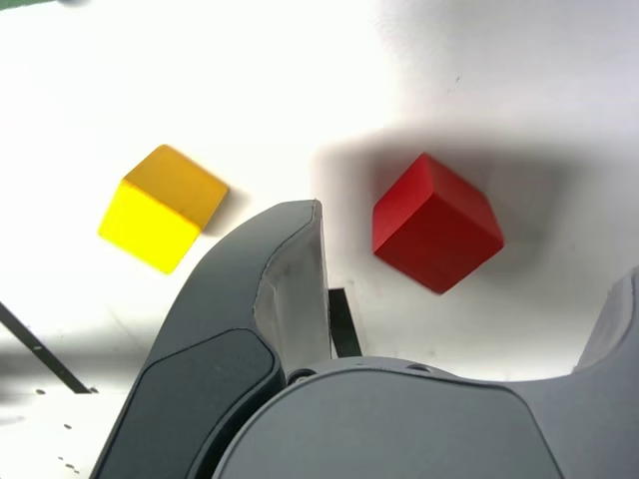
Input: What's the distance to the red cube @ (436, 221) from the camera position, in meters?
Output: around 0.157 m
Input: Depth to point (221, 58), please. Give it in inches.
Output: around 6.7 in
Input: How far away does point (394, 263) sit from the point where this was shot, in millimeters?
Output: around 173 mm
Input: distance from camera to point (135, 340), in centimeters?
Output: around 30.6 cm
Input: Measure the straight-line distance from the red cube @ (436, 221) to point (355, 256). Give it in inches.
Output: around 2.9 in
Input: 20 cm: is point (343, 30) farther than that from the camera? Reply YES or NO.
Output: NO
